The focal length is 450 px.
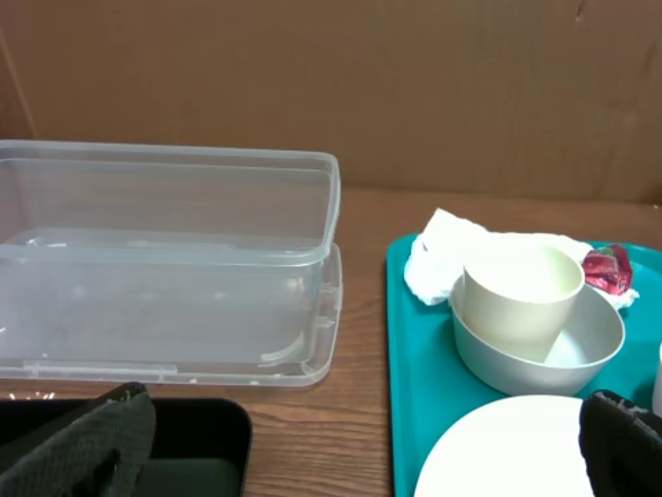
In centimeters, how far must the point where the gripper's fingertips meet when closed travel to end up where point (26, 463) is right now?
5.8

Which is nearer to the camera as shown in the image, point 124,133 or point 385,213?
point 385,213

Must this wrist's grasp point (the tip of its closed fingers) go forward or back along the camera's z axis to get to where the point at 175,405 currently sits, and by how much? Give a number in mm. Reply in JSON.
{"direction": "forward", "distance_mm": 155}

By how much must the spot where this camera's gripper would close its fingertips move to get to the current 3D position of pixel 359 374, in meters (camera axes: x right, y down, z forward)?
(0.014, 0.058, 0.229)

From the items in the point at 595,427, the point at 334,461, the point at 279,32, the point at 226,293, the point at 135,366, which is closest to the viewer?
the point at 595,427

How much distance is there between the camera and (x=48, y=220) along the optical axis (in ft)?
1.53

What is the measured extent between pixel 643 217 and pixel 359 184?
38.2 cm

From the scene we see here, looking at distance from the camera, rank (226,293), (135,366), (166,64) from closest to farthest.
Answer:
1. (226,293)
2. (135,366)
3. (166,64)

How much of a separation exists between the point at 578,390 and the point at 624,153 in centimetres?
42.0

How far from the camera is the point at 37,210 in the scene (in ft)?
1.51

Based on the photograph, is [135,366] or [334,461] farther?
[135,366]

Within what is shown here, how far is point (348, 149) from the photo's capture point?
59.7 cm

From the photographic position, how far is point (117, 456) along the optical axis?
0.09m

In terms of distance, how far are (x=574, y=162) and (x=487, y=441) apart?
45.7 centimetres

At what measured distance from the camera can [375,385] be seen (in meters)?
0.32

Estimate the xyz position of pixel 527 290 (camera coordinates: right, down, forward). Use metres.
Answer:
(0.136, 0.029, 0.299)

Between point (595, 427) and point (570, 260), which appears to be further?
point (570, 260)

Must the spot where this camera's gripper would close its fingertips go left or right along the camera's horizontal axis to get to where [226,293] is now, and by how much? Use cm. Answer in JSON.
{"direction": "left", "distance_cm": 7.2}

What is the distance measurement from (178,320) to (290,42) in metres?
0.38

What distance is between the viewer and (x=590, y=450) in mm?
88

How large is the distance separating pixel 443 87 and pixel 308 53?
0.553ft

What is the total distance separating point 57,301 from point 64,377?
0.06 metres

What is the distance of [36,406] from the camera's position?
25.2cm

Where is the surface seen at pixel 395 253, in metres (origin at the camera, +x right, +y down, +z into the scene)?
(0.064, 0.005, 0.440)

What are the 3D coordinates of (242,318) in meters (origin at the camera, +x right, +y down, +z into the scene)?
(-0.058, 0.046, 0.302)

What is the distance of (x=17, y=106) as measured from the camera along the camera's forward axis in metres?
0.63

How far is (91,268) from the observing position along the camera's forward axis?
0.917ft
